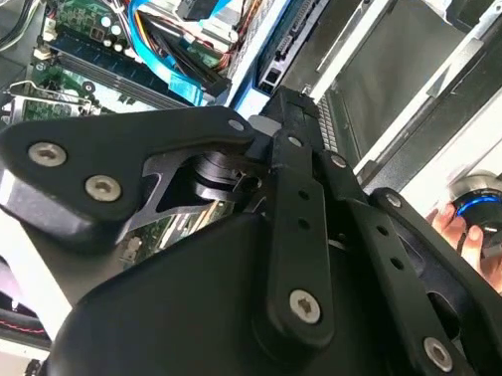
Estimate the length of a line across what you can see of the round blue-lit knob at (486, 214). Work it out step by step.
Actual size ≈ 7.7 cm
Edges: (471, 174), (498, 245)
Size in the image = sqrt((498 - 471)^2 + (245 - 174)^2) = 76 px
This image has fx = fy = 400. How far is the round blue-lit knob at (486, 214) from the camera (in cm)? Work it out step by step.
Distance = focal length * actual size / size in the image = 400 * 7.7 / 76 = 40.5 cm
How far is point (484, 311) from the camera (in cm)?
8.8
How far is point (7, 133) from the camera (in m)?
0.071
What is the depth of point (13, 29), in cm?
32.1
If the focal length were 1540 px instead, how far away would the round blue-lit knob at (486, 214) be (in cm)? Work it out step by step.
Distance = focal length * actual size / size in the image = 1540 * 7.7 / 76 = 156.0 cm
